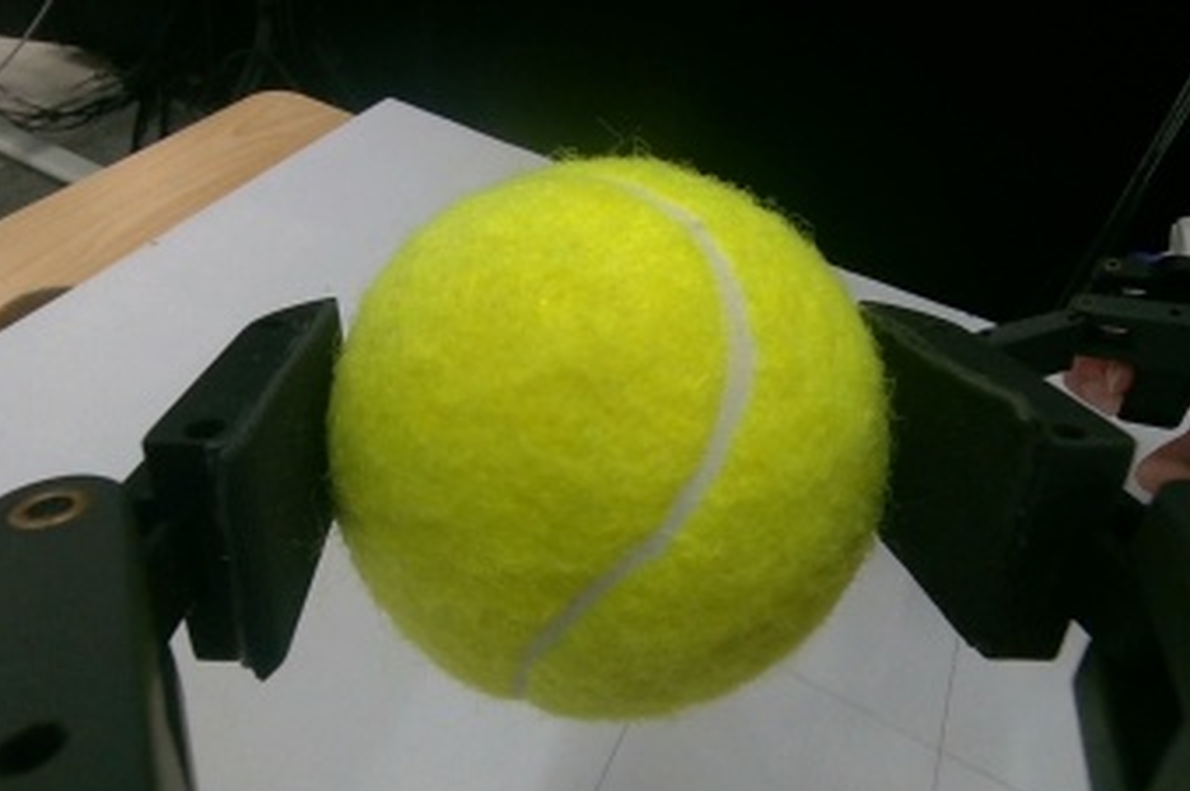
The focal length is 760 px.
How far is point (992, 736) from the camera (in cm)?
25.0
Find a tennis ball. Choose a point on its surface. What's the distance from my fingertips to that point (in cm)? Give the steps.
Where the fingertips would meet: at (578, 386), depth ≈ 10.8 cm
Tennis ball: at (610, 393), depth ≈ 7.4 cm
Ahead = object depth - fingertip depth = 7.4 - 10.8 = -3.4 cm
Right of the fingertips ≈ 0.2 cm
Down from the fingertips ≈ 0.2 cm
Straight-line distance = sqrt(ahead^2 + right^2 + down^2) = sqrt((-3.4)^2 + 0.2^2 + 0.2^2) = 3.4 cm
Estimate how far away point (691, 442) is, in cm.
7.4
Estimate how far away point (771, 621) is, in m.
0.081
